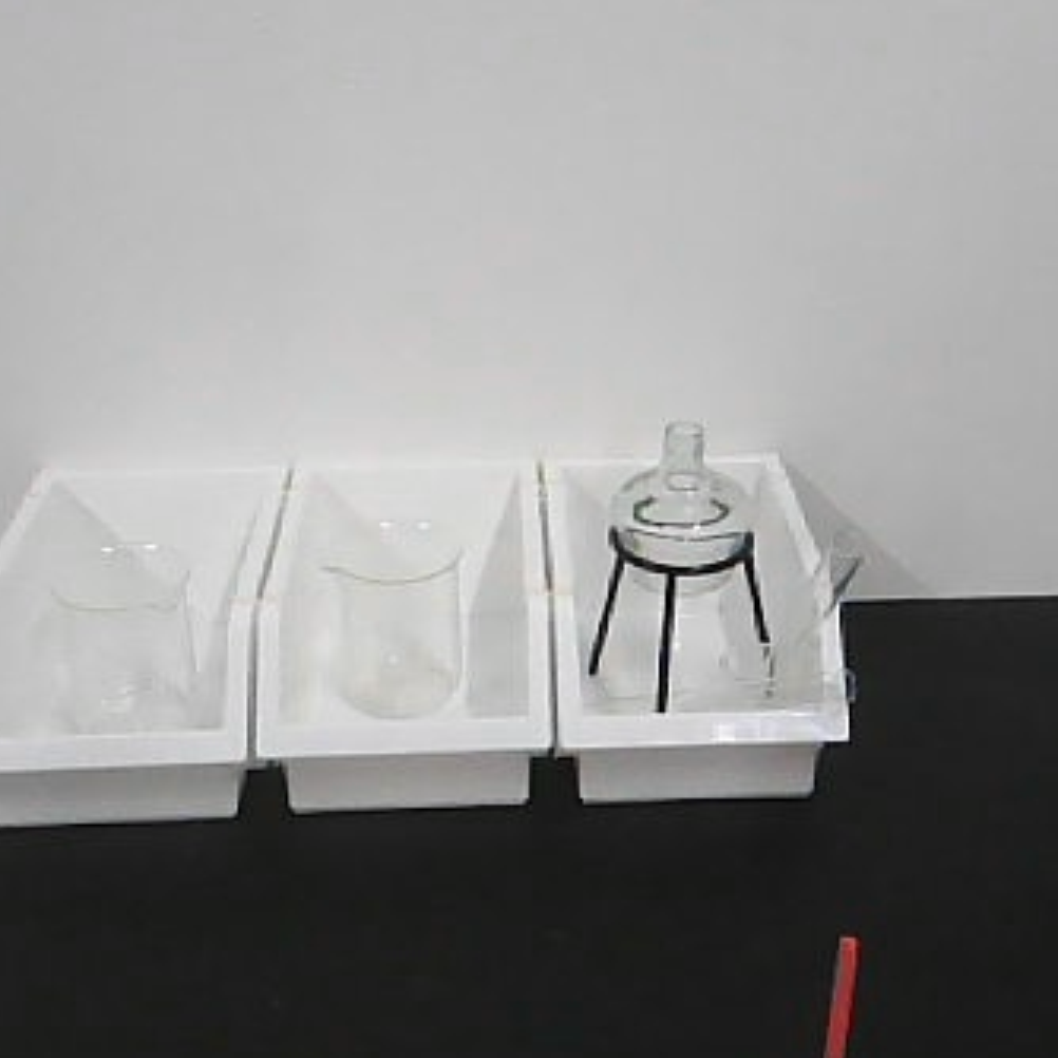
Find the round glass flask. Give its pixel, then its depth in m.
(685, 530), 0.899 m
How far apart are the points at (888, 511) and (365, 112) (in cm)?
42.1
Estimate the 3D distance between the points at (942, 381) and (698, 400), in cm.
15.5
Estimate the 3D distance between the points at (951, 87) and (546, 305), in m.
0.275
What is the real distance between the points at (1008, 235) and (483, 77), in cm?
33.6
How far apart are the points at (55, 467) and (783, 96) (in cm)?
50.4
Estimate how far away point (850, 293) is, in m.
0.966
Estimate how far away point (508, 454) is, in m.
1.001
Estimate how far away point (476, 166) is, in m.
0.924
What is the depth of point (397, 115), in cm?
90.9
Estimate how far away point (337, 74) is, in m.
0.897
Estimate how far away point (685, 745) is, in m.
0.824
